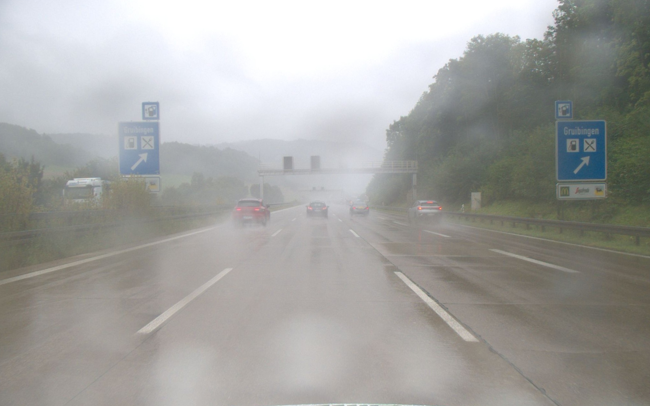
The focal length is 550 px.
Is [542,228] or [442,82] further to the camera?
[442,82]

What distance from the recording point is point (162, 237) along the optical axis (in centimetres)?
2704

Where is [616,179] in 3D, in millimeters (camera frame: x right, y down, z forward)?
(13899, -1068, 26277)

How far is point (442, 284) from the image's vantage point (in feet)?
34.1

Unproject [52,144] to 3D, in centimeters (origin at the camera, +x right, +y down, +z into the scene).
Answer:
(-1249, -256, 2553)

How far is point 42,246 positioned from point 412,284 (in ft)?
30.8

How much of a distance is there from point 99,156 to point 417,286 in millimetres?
20700

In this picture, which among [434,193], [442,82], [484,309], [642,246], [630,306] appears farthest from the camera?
[442,82]

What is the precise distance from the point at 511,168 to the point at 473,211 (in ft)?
70.6

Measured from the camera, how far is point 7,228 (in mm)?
13465

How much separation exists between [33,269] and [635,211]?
80.8ft

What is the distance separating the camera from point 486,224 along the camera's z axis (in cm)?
3380

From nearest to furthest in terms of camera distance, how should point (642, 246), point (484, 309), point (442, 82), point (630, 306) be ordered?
point (484, 309)
point (642, 246)
point (630, 306)
point (442, 82)

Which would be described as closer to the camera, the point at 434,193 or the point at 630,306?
the point at 630,306

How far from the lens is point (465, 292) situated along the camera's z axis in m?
9.30

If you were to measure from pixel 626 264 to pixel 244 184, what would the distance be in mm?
18669

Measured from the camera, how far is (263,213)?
3039 cm

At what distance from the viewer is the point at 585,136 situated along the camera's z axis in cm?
2668

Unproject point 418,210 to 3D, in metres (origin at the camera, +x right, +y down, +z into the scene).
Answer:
(6.33, 0.50, 37.63)

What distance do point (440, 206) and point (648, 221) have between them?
15.3 metres

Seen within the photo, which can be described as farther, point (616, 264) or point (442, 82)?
point (442, 82)

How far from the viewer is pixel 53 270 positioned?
1238cm

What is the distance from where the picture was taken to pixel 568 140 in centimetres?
2667
